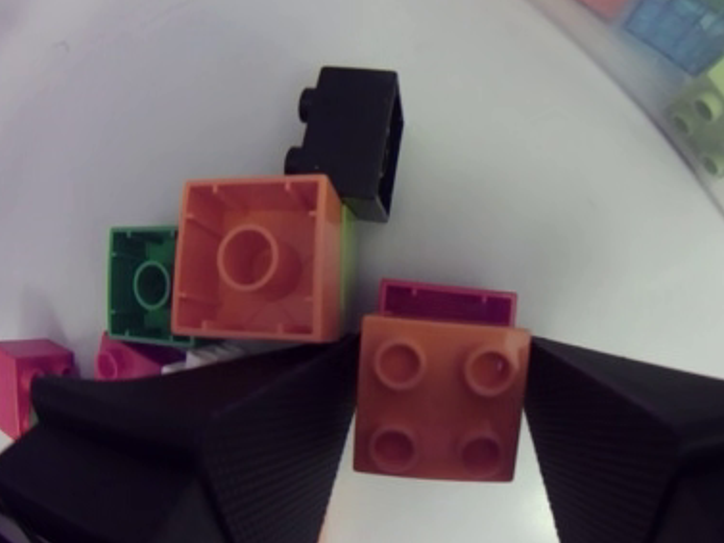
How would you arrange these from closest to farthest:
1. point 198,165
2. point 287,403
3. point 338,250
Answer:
point 287,403 → point 338,250 → point 198,165

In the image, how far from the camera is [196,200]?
0.093 metres

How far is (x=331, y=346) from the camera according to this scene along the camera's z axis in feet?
0.342

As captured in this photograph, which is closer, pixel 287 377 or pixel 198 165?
pixel 287 377

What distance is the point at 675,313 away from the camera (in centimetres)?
10.9

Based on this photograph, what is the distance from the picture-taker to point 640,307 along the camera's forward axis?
11.1 centimetres

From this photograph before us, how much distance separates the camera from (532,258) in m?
0.117

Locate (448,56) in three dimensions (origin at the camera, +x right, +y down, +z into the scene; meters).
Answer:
(0.025, -0.068, 0.124)

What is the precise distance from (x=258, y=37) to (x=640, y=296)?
0.501 ft

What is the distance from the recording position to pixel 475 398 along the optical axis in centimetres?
9.3

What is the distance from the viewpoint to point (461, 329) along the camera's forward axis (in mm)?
94

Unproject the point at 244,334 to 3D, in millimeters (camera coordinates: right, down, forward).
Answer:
(-28, 15, 100)

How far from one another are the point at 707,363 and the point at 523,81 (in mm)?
111

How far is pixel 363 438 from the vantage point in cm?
10.0

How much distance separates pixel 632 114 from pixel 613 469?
0.364 feet

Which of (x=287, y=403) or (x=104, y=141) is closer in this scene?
(x=287, y=403)

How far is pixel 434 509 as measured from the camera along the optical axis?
0.118 metres

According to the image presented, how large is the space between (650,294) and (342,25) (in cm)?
13.2

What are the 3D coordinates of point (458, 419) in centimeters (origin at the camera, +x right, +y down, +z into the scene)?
(2.1, 3.4, 9.4)

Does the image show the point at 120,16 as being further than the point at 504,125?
Yes

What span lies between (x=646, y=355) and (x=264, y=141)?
0.136 meters

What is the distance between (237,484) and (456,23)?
0.139 meters

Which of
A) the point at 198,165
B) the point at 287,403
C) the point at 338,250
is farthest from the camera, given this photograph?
the point at 198,165
